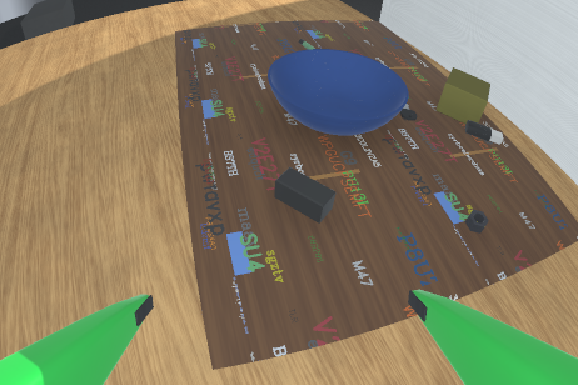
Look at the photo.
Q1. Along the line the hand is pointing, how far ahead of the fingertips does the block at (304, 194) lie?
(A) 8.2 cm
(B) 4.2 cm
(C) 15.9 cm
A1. C

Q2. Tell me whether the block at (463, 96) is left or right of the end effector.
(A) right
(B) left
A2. A

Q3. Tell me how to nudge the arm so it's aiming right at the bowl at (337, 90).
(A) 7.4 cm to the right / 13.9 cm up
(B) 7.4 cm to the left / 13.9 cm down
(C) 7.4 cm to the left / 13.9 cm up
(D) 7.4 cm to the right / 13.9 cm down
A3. A

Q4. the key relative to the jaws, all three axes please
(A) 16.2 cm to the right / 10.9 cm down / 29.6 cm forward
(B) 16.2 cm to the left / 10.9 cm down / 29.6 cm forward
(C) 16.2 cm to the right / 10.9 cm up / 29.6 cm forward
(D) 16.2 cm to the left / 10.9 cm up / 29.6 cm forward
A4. C

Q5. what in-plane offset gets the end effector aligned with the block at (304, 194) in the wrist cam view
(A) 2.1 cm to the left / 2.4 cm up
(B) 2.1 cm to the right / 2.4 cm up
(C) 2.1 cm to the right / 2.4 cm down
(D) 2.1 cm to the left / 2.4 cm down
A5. B

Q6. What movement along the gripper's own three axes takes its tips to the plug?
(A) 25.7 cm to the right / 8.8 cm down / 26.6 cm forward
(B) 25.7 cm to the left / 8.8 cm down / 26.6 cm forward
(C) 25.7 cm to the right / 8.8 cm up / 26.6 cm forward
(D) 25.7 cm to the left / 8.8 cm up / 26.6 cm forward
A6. C

